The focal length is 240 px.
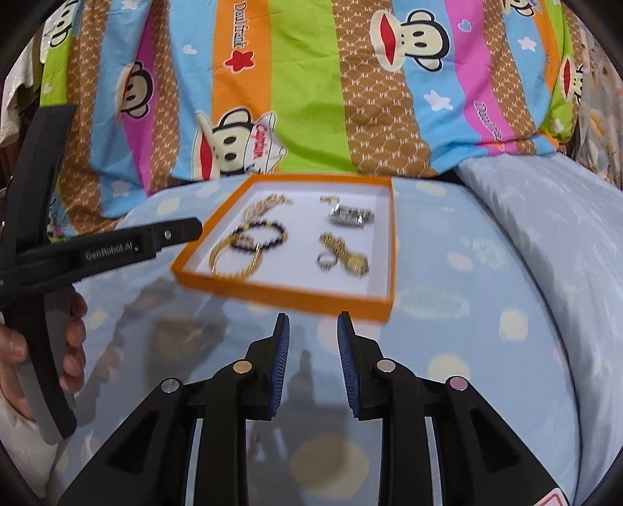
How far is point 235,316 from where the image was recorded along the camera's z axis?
0.201 metres

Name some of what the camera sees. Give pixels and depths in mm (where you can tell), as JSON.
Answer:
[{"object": "pale gold chain", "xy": [264, 204]}, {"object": "silver ring", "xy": [325, 262]}, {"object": "gold bangle", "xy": [233, 258]}, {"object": "dark bead bracelet", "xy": [258, 235]}, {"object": "gold watch", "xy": [345, 253], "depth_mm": 242}, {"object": "orange-rimmed white tray", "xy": [295, 297], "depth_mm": 185}]

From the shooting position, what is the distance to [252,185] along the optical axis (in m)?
0.349

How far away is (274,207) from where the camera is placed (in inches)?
12.84

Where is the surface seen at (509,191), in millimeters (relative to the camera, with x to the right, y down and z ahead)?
(290, -104, 256)

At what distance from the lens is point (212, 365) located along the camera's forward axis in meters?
0.167

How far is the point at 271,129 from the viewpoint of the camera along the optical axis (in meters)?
0.424

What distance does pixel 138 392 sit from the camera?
146mm

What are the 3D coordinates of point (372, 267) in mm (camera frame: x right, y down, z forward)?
(57, 5, 229)

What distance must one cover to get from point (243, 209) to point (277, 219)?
6.2cm

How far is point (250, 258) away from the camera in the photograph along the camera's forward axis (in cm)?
25.5

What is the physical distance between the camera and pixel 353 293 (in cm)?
21.0

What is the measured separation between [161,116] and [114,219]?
1.008ft

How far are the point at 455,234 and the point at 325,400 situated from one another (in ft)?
0.773

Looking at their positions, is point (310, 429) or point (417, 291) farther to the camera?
point (417, 291)

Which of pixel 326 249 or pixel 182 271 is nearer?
pixel 182 271

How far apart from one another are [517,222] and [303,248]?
26.9 cm

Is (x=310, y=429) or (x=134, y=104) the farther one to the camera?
(x=134, y=104)
